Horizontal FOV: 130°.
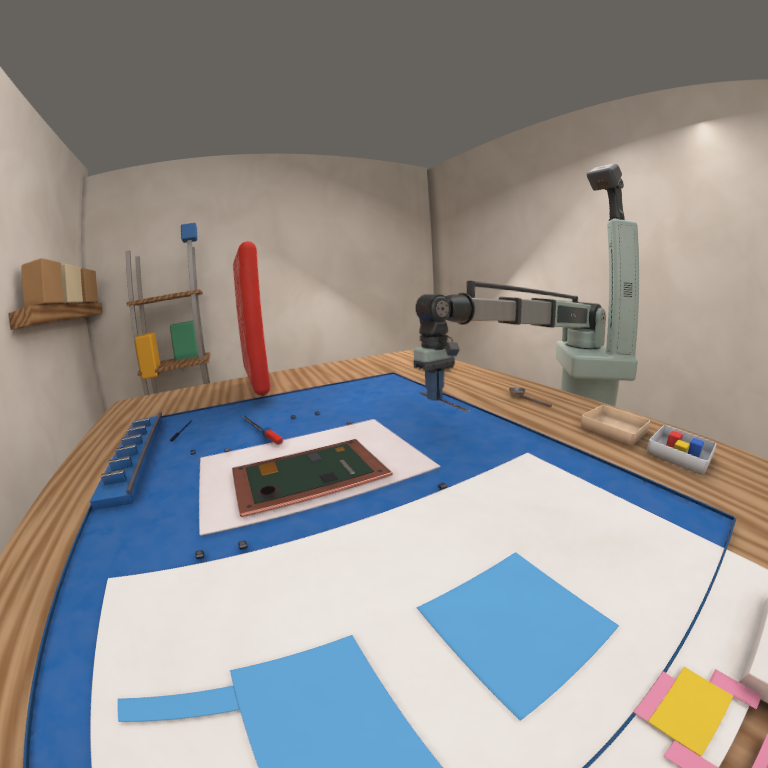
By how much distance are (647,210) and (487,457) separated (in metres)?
1.713

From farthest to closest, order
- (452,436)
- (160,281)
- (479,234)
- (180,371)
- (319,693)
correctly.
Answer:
(479,234), (180,371), (160,281), (452,436), (319,693)

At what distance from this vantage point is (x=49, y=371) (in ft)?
3.954

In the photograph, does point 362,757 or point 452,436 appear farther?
point 452,436

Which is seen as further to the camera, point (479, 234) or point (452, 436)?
point (479, 234)

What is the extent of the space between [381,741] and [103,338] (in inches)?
108.67

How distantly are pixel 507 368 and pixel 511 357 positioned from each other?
0.101 m

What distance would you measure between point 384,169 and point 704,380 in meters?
2.861

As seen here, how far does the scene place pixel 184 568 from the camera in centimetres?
37.2

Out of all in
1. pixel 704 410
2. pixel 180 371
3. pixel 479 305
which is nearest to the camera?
pixel 479 305

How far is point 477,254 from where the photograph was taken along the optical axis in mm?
2542

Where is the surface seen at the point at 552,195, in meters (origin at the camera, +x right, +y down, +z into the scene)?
(1.096, -1.227, 1.777)

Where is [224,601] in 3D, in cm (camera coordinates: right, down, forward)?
(-19.8, 27.0, 32.8)

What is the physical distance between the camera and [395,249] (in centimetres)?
282.7

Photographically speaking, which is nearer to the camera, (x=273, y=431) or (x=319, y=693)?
(x=319, y=693)

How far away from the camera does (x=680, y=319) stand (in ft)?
4.102

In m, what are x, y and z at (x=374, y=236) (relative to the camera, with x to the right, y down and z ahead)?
(-0.081, -1.262, 2.709)

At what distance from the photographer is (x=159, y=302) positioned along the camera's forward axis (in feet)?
6.716

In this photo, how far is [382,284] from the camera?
9.352 feet

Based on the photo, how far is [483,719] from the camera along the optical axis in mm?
184

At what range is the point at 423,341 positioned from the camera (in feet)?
2.620

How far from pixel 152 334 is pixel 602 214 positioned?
9.352ft

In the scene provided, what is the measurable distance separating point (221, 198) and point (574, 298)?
2.406m
